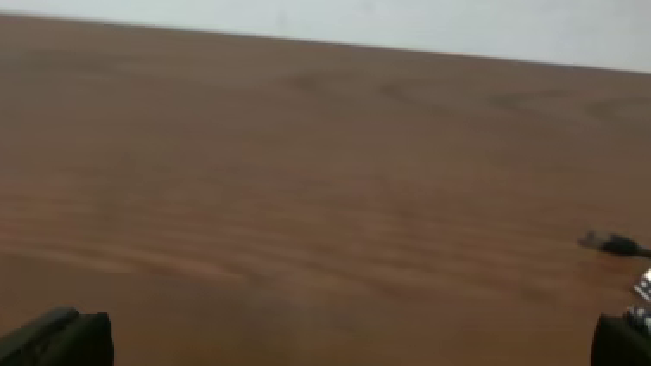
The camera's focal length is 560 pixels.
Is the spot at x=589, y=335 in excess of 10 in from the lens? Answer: Yes
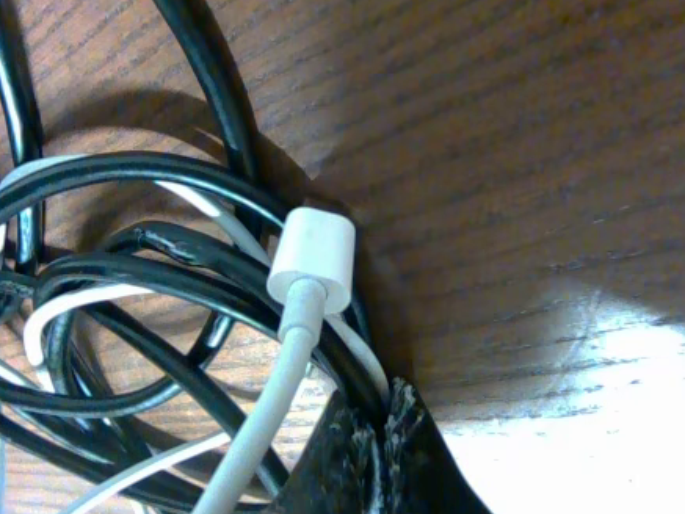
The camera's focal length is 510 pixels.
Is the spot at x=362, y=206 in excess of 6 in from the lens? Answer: No
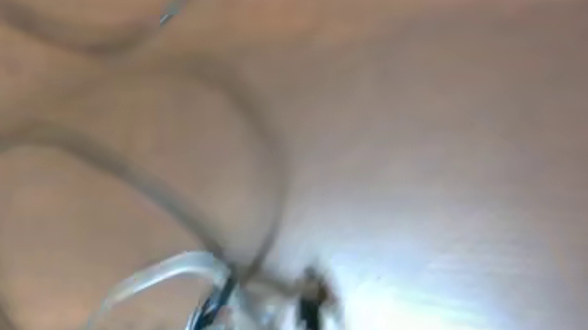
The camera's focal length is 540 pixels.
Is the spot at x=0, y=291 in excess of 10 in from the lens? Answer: Yes
